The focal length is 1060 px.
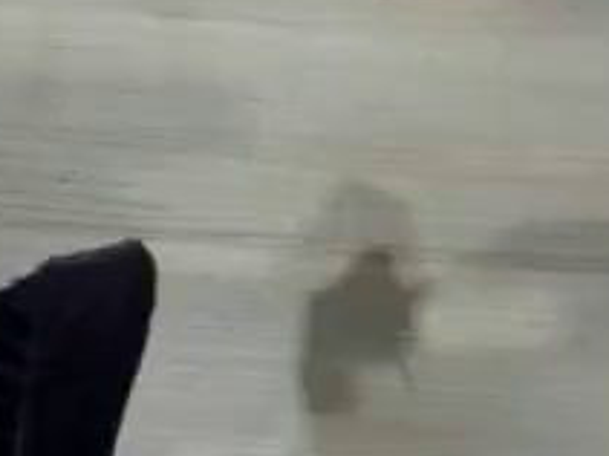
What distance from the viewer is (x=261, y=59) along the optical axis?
1.390ft

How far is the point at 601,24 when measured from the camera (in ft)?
1.341

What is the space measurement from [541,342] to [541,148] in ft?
0.247

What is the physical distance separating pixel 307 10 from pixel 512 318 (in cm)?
14.7

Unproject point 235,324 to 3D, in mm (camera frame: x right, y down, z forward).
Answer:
(-26, 38, 418)

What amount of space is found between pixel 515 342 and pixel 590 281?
0.037m

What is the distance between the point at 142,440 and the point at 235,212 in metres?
0.095

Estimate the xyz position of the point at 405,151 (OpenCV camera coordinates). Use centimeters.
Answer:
(4.0, -3.0, 41.4)

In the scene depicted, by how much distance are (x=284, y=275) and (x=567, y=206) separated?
114 mm

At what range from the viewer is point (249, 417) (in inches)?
16.33

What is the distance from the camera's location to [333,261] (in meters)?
0.415

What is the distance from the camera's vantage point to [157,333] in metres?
0.421

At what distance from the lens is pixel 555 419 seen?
15.79 inches

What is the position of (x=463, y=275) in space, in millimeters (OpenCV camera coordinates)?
(62, 19, 409)

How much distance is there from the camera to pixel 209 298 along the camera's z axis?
0.420 meters

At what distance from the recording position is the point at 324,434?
0.411m

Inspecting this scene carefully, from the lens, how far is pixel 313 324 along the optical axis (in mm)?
414

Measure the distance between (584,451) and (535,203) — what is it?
9.7 centimetres
